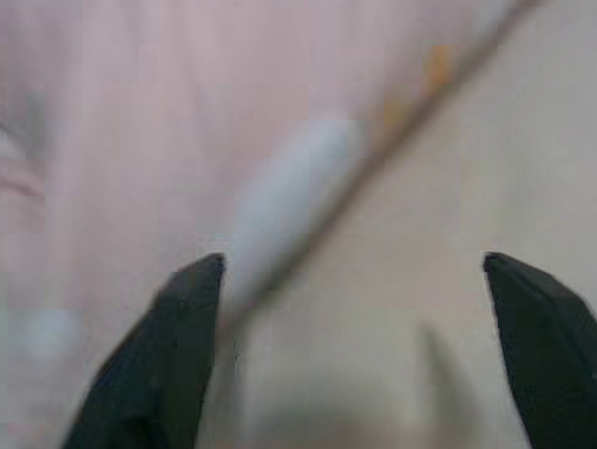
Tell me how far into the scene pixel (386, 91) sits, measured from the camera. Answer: 0.151m
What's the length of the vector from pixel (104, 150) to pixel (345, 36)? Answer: 0.075m
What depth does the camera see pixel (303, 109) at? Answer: 0.137m
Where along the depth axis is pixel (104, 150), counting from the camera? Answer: 0.129m
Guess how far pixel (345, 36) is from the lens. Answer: 0.140m
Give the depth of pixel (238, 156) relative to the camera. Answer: 0.133m
